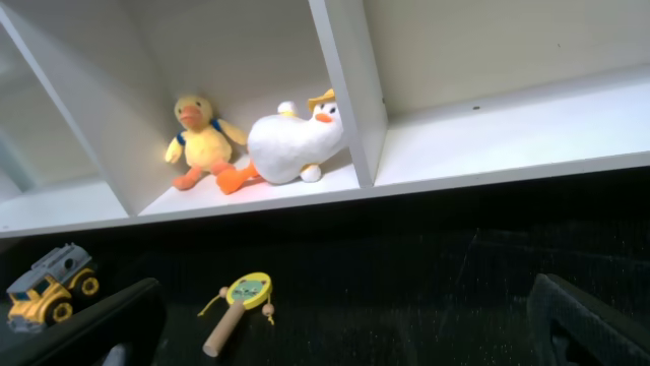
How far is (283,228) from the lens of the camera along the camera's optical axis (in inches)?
18.30

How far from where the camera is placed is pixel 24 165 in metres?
0.736

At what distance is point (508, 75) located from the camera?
0.419 m

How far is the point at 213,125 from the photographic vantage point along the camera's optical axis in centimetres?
49.3

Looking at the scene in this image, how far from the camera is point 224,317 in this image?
317 millimetres

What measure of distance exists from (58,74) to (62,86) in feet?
0.044

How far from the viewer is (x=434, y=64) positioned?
0.431 m

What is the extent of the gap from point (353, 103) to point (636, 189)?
0.982ft

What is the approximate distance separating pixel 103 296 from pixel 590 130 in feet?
1.964

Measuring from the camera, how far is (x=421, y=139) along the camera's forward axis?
0.378m

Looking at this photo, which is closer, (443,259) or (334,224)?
(443,259)

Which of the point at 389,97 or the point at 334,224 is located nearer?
the point at 334,224

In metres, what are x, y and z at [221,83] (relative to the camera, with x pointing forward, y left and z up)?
(0.488, 0.149, 0.150)

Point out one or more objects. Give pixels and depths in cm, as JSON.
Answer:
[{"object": "shelf", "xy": [488, 132], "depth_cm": 34.6}]

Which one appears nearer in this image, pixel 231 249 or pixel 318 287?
pixel 318 287

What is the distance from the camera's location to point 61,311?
40.9 cm

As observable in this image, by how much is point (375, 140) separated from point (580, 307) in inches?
11.59

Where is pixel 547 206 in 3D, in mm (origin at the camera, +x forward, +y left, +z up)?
(346, -236, -22)
